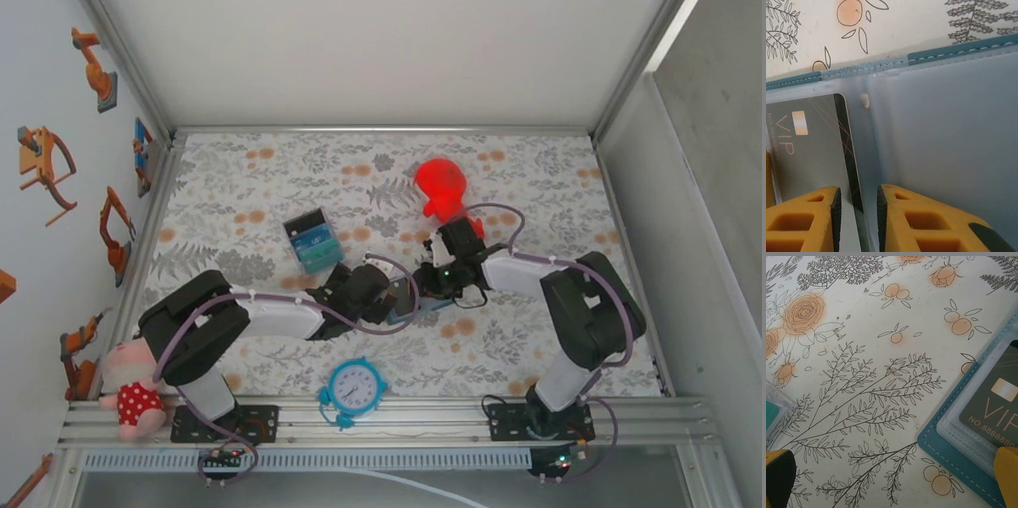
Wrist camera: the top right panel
Question: Which side would I find the dark VIP credit card at (806,147) on relative to my fingers, left or right?
Answer: Left.

Question: In gripper-forward terms, how far away is the dark VIP credit card at (806,147) from the tips? A rough figure will do.
Answer: 26 mm.

